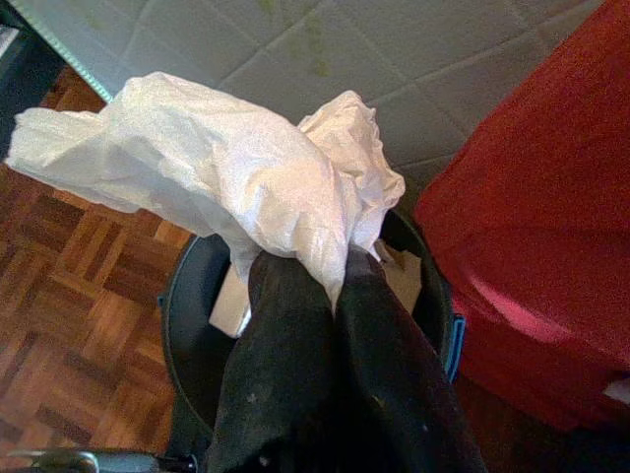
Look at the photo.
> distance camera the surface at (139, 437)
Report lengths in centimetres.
69.3 cm
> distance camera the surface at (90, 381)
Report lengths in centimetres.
73.6 cm
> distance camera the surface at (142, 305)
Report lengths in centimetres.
75.9 cm
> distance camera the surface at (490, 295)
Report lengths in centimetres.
30.3 cm
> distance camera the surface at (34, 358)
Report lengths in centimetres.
76.5 cm
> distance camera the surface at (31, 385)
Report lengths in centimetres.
75.3 cm
